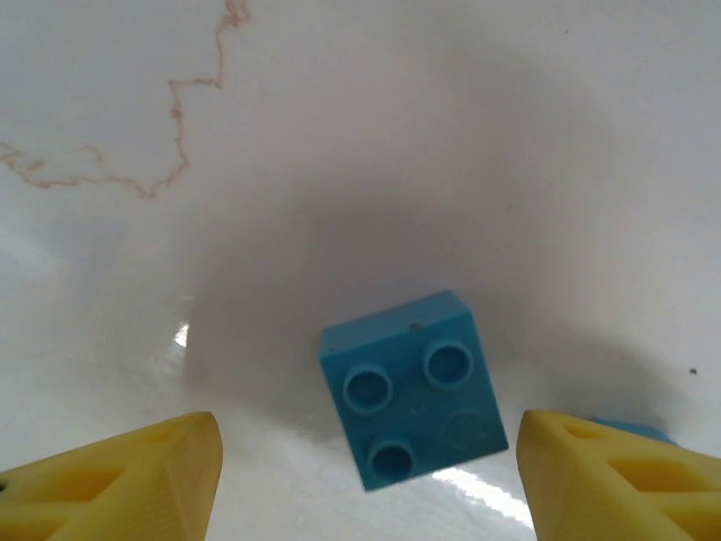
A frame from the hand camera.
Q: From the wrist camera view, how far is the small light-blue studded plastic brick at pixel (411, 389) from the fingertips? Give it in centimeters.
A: 1.6 centimeters
